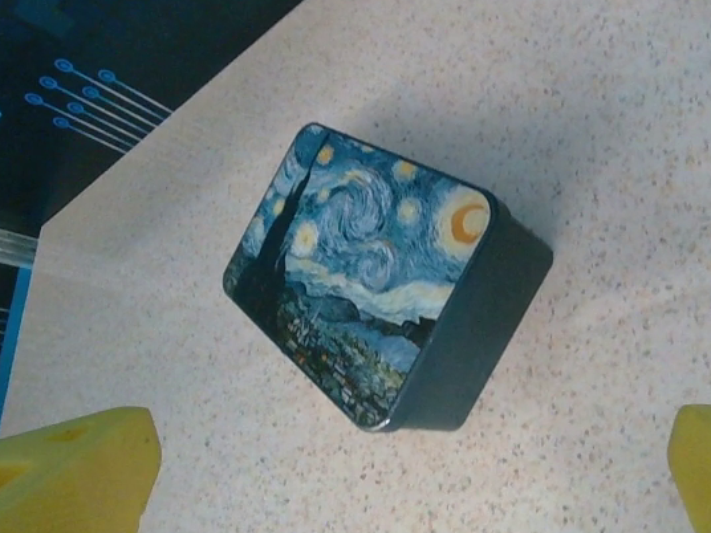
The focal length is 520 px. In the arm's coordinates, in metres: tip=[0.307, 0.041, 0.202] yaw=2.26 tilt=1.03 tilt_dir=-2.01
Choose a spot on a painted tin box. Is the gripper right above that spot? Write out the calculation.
Painted tin box: at (385, 271)
Where the gripper would land: (657, 455)
Error right in the image ≈ -0.096 m
Error up in the image ≈ 0.089 m
Image right, in the arm's axes = (cos(yaw), sin(yaw)) = (cos(2.26), sin(2.26)) = (-0.636, 0.772)
Image up, in the arm's axes = (-sin(yaw), cos(yaw)) = (-0.772, -0.636)
Move = error right · image right + error up · image up = -0.096 · (-0.636, 0.772) + 0.089 · (-0.772, -0.636) = (-0.008, -0.131) m
New position = tip + move = (0.307, 0.041) + (-0.008, -0.131) = (0.299, -0.090) m
Length of the move = √((-0.008)² + (-0.131)²) = 0.131 m
Lined up (within 0.02 m)? 0.131 ≥ 0.02, so no
